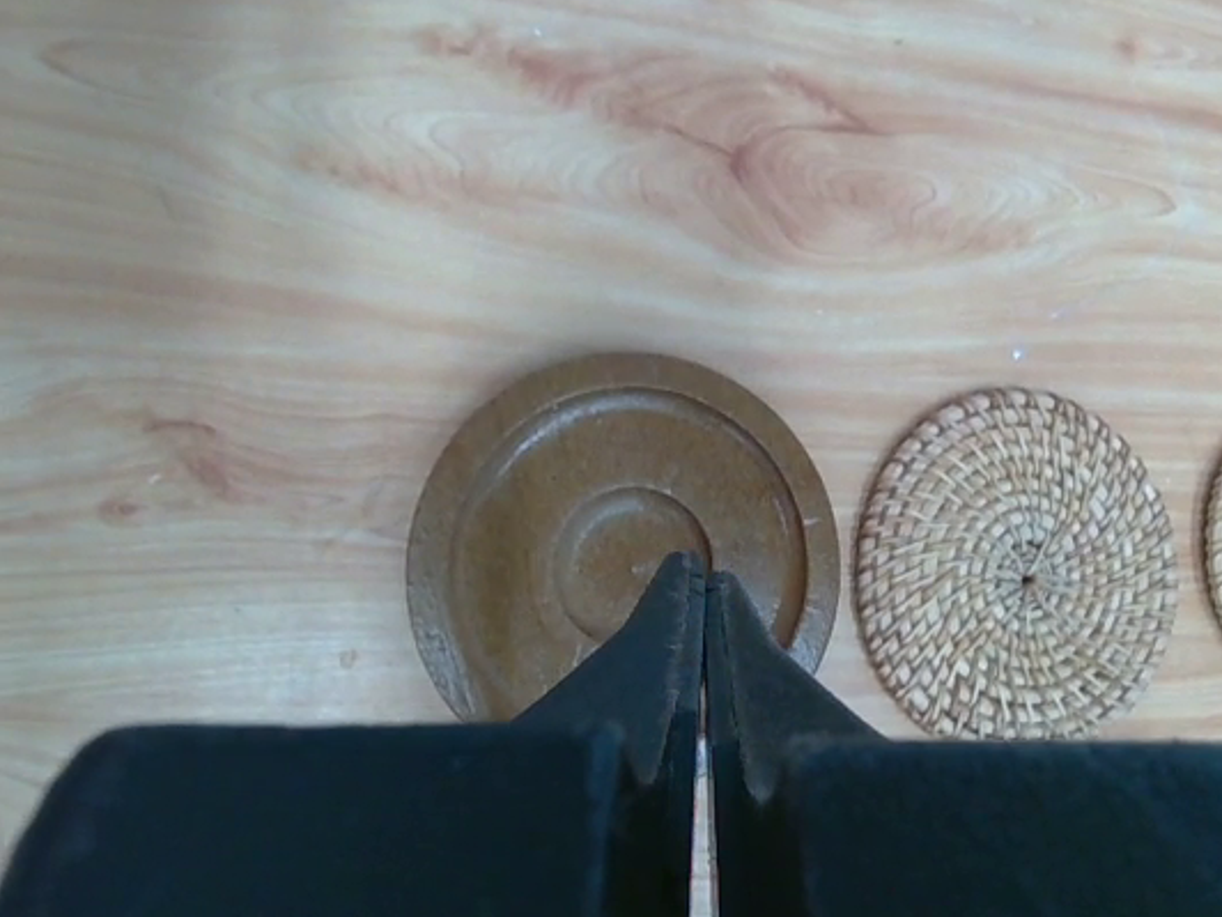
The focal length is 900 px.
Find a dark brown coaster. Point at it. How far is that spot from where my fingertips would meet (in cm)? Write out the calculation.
Where the fingertips would meet: at (703, 584), depth ≈ 14.9 cm
Dark brown coaster: at (614, 463), depth ≈ 22.7 cm
Forward = object depth - fingertip depth = 22.7 - 14.9 = 7.8 cm
Right of the fingertips ≈ -2.3 cm
Down from the fingertips ≈ -2.1 cm
Total distance = √(forward² + right² + down²) = √(7.8² + (-2.3)² + (-2.1)²) = 8.4 cm
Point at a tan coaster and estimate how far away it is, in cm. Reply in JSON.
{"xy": [1018, 573], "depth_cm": 25.9}
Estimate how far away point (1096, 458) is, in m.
0.27
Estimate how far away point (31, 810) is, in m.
0.19
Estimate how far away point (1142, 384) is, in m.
0.28
